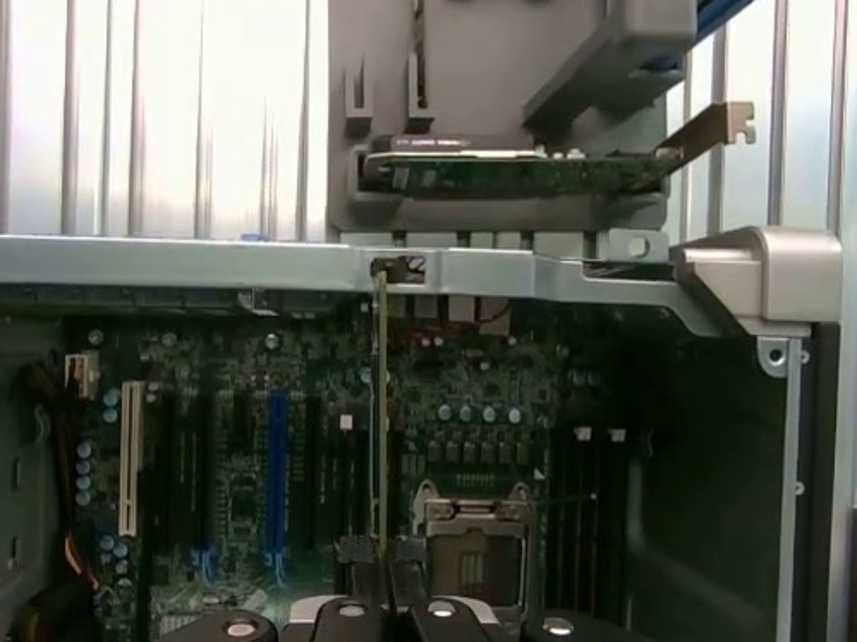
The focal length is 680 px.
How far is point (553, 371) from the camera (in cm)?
40.0
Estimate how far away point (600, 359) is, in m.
0.401
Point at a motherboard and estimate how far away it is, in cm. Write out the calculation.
Pixel: (225, 447)
Endpoints: (75, 487), (556, 451)
Size in pixels = √((556 − 75)² + (487 − 451)²) = 482 px
Physical size ≈ 27.7 cm
Distance = focal length × physical size / size in pixels = 680 × 27.7 / 482 = 39.1 cm
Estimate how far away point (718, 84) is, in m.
0.424
